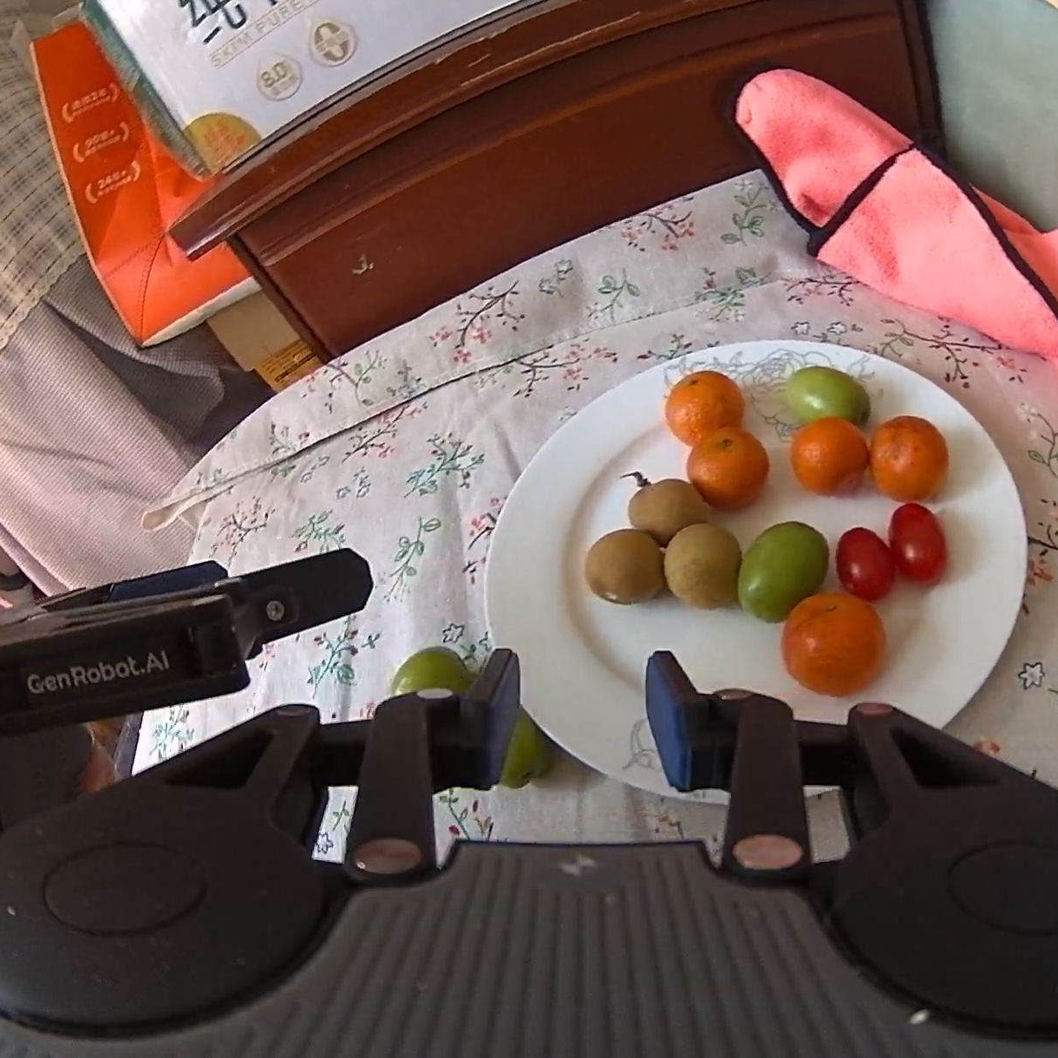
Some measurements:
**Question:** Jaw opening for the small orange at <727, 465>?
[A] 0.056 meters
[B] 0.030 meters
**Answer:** B

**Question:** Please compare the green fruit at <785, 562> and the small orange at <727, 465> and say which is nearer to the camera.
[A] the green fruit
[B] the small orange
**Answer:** A

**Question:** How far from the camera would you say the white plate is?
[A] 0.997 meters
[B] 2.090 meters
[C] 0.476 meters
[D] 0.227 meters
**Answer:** D

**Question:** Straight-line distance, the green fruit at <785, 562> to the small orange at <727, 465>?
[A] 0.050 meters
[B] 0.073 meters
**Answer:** A

